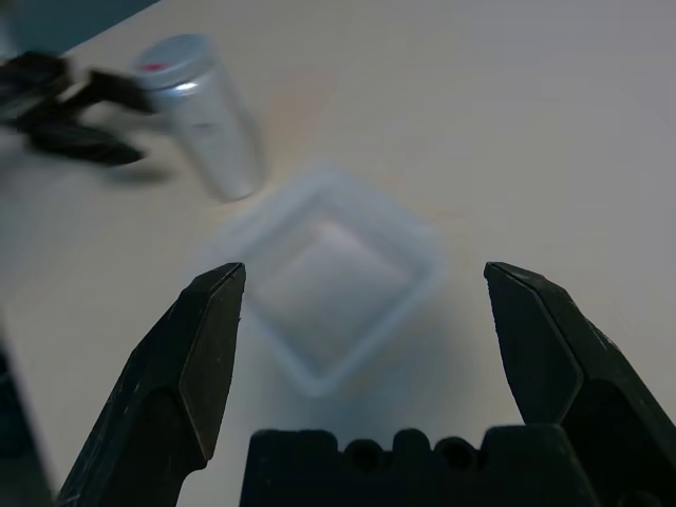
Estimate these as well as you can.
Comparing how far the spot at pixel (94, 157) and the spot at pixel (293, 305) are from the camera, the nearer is the spot at pixel (293, 305).
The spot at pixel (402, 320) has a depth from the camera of 227 mm.
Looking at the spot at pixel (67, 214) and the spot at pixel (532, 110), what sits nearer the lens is the spot at pixel (532, 110).
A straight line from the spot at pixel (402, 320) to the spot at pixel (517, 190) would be 113 mm long.
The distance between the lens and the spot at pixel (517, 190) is 259 mm.
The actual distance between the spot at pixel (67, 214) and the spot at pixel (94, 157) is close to 78 mm.
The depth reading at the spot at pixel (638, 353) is 185 mm.
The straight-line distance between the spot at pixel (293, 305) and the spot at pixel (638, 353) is 174 mm.
